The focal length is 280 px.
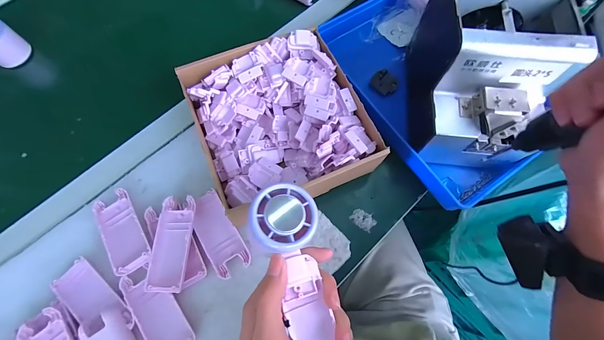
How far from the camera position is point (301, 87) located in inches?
13.63

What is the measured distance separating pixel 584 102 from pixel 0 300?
575 millimetres

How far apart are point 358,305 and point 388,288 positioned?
0.062 metres

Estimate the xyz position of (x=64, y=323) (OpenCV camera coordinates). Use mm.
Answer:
(-254, 164, 299)

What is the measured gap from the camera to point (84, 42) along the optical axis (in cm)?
57.3

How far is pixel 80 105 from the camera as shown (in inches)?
22.52

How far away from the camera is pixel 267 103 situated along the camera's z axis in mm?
371

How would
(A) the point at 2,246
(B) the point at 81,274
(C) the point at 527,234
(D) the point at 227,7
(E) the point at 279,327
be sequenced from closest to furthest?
(E) the point at 279,327
(C) the point at 527,234
(B) the point at 81,274
(A) the point at 2,246
(D) the point at 227,7

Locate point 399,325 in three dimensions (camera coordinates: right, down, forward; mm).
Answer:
(150, 239, 430)

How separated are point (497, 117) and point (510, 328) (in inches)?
15.60

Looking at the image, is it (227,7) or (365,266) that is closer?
(365,266)

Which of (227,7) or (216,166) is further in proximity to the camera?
(227,7)

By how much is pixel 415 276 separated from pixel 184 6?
832mm

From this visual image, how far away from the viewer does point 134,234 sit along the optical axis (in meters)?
0.326

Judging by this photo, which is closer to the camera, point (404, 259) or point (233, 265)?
point (233, 265)

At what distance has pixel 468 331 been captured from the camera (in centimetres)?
69.0

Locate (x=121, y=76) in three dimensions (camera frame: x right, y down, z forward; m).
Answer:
(-0.419, -0.216, 0.648)

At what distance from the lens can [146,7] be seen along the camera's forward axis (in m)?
0.670

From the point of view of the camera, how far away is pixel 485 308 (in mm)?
490

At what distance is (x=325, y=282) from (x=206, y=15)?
807mm

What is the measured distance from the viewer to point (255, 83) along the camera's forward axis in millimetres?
359

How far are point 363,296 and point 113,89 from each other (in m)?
0.685

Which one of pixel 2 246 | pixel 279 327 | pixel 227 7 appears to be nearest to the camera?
pixel 279 327
